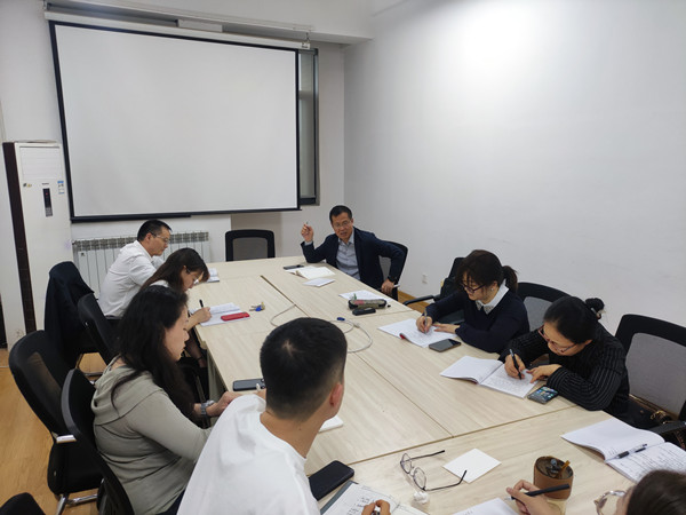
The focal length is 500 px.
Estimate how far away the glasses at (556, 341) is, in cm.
202.4
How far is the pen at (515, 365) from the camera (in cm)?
212.9
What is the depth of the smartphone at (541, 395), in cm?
195.7
